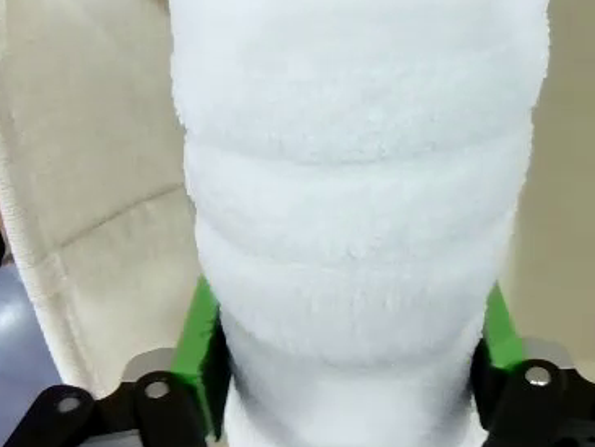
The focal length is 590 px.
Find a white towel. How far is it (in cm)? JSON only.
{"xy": [363, 39], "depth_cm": 7.8}
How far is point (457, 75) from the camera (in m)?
0.083
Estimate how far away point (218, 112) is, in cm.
8.9
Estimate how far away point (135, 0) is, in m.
0.200
